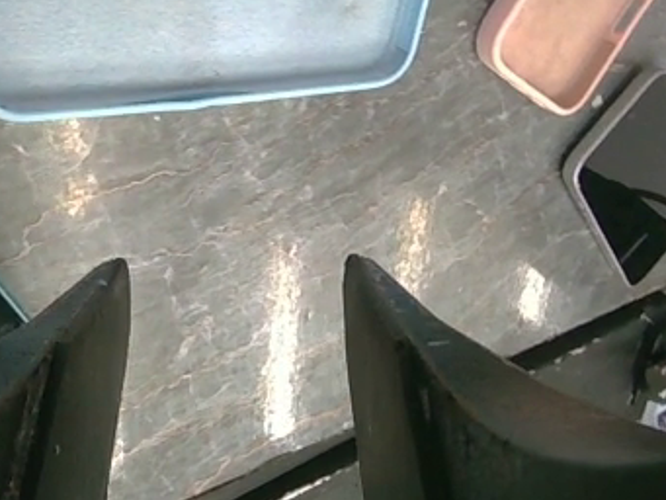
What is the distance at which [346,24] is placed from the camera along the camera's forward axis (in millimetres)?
255

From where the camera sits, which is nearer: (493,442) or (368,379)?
(493,442)

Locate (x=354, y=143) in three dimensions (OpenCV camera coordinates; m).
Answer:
(0.008, -0.040, 0.288)

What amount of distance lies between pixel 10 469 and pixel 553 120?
12.85 inches

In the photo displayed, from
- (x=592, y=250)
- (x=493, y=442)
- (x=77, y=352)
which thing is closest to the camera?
(x=493, y=442)

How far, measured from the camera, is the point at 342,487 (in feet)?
1.329

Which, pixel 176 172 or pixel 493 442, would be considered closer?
pixel 493 442

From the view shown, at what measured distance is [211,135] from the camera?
0.809 feet

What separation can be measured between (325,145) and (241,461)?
151 millimetres

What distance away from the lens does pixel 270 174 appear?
27.0cm

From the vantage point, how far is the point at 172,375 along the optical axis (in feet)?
0.959

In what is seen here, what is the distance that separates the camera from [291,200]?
0.929 feet

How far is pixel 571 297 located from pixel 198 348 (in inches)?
9.77

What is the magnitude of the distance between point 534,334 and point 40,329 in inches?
15.07

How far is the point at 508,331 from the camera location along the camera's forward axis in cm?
43.1

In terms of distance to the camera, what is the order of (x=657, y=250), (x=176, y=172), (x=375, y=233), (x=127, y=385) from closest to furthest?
(x=176, y=172), (x=127, y=385), (x=375, y=233), (x=657, y=250)

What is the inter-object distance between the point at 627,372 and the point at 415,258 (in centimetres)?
27.3

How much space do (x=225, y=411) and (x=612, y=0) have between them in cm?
24.0

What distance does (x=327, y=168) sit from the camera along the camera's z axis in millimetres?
286

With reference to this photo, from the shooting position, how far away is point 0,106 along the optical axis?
195 mm

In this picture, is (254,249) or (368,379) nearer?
(368,379)

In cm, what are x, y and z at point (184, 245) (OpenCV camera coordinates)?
(-5.2, -0.2, 26.3)

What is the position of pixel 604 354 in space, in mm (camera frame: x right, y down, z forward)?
(171, 65, 519)
